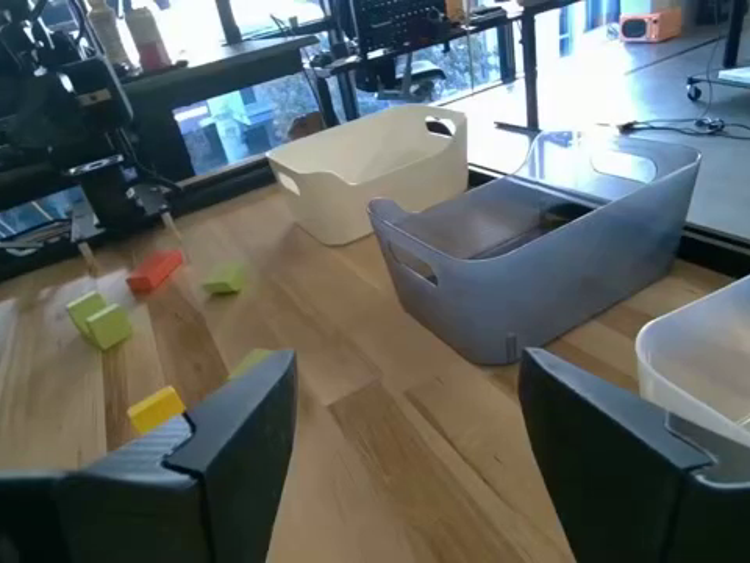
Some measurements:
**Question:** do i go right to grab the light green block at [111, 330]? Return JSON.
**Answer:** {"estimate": false}

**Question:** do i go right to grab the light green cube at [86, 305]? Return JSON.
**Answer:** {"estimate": false}

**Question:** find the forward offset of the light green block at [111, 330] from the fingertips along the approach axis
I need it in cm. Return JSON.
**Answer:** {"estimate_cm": 29.6}

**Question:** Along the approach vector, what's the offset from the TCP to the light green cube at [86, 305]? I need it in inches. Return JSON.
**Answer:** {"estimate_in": 12.6}

